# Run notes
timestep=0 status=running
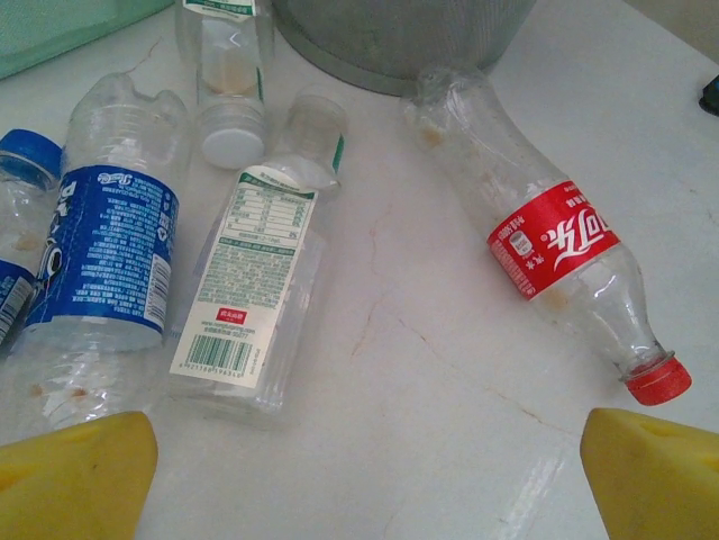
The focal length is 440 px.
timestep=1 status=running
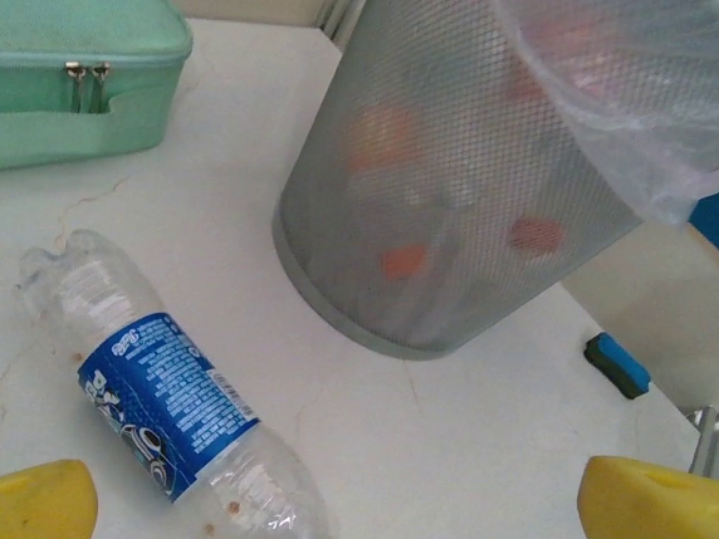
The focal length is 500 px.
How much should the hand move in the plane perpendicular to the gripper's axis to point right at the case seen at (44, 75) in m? left: 0.169 m, then up: 0.067 m
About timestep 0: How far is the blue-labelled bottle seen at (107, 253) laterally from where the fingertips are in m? left: 0.115 m
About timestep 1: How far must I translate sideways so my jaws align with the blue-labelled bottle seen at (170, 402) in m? left: 0.074 m
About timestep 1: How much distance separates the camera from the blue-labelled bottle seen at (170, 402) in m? about 0.223 m
